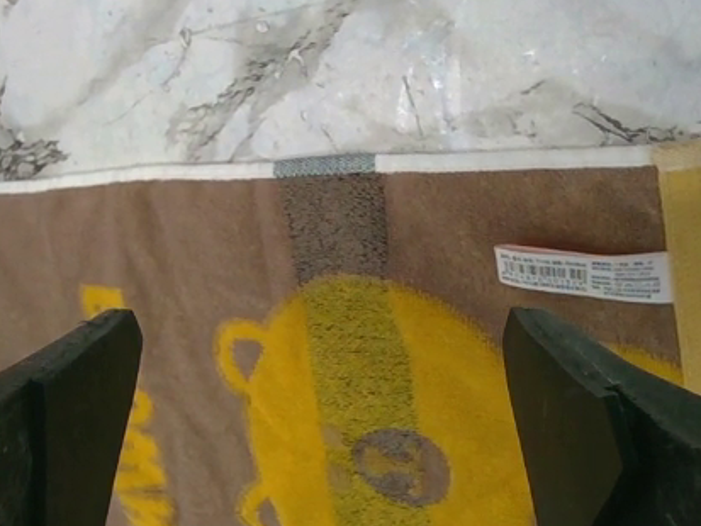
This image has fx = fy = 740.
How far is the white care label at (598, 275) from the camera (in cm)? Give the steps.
Physical size ≈ 5.6 cm
Endpoints: (498, 270), (670, 279)
Apparent size = √((670 − 498)² + (279 − 270)²) = 172 px
Depth = focal length × physical size / apparent size = 740 × 5.6 / 172 = 24.1 cm
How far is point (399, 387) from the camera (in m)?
0.290
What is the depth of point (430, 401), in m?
0.285
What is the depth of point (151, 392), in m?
0.371
